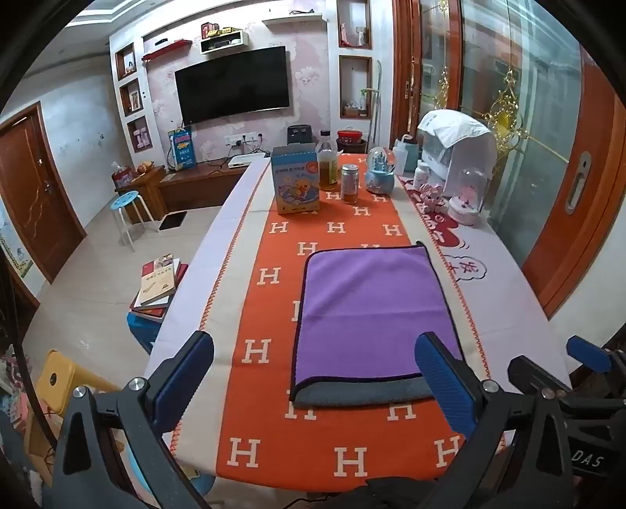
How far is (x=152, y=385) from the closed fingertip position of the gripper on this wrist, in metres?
0.088

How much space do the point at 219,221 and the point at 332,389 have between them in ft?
1.867

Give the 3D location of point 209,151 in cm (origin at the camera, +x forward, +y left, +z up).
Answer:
(220.4, 109.1, 122.0)

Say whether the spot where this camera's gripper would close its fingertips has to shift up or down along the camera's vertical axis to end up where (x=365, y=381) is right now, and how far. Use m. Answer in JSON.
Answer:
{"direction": "down", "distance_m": 0.139}

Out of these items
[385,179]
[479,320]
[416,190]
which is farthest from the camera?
[416,190]

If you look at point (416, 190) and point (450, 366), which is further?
point (416, 190)

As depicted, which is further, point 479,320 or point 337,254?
point 337,254

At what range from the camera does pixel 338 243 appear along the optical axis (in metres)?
0.580

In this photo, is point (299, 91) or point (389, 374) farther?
point (299, 91)

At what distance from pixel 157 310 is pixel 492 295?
98.6 centimetres

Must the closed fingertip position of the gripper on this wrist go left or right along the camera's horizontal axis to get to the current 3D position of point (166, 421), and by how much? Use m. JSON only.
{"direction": "left", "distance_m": 0.051}

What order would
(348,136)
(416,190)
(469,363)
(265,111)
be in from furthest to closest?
(265,111), (348,136), (416,190), (469,363)

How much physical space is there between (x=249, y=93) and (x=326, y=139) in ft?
5.725

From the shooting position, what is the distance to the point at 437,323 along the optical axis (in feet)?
1.304

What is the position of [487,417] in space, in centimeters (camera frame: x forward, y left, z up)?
(4.9, -5.5, -4.8)

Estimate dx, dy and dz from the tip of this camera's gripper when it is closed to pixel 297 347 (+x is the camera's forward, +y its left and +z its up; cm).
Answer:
(25.6, 2.3, -10.1)

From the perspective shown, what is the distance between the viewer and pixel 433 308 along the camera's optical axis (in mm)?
423

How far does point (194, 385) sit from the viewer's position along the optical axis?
8.5cm

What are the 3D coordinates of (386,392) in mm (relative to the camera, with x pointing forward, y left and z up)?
(310, -111, -188)

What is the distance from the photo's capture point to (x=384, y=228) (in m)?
0.619

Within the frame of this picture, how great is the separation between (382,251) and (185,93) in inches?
97.02

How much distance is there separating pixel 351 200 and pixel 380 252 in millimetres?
237

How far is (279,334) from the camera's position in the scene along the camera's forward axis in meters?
0.409

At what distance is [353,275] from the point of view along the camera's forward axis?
48.7 centimetres

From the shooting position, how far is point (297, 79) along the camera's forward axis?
1728mm

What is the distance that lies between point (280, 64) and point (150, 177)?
166.8 centimetres

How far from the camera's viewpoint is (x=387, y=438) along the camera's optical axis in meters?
0.268
